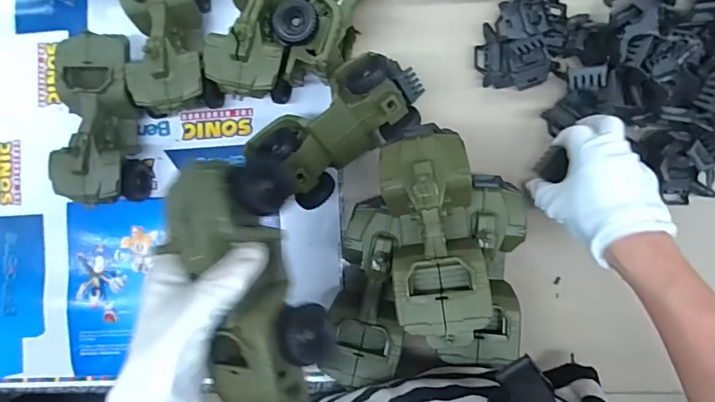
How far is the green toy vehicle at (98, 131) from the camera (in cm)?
51.3
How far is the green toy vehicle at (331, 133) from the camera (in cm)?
48.4
